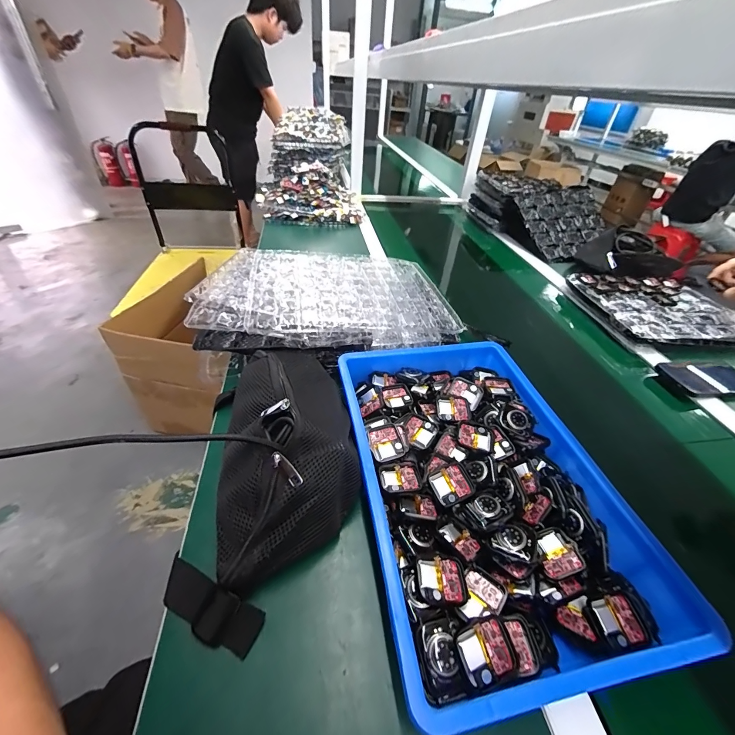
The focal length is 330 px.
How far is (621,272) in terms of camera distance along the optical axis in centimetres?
85.7

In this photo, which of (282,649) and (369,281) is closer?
(282,649)

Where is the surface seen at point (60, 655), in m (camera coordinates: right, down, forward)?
(-0.717, 0.674, 0.780)

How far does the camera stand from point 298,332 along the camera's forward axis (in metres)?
0.49

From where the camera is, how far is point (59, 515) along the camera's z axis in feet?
3.38

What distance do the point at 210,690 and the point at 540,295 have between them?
4.123 feet

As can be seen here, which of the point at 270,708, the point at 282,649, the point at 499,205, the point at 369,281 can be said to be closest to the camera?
the point at 270,708

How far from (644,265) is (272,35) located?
7.555ft

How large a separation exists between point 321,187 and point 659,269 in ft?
3.22

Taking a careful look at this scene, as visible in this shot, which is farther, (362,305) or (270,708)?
(362,305)

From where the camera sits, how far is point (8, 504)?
3.358 ft

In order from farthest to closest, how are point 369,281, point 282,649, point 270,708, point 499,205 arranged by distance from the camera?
point 499,205 → point 369,281 → point 282,649 → point 270,708

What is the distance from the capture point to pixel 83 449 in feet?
3.83

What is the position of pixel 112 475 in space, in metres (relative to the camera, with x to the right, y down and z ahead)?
(-0.867, 0.366, 1.135)

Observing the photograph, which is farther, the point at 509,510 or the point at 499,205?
the point at 499,205

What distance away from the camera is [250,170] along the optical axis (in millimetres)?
2386

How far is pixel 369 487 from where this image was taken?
322mm

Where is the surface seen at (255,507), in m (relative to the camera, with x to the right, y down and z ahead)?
(-0.100, 0.125, 0.299)

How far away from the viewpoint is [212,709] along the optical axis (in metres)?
0.25

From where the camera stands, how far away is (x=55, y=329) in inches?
67.50

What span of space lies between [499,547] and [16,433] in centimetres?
170.4

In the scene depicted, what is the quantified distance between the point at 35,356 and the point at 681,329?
2307 millimetres

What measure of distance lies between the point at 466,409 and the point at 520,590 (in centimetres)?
19.5
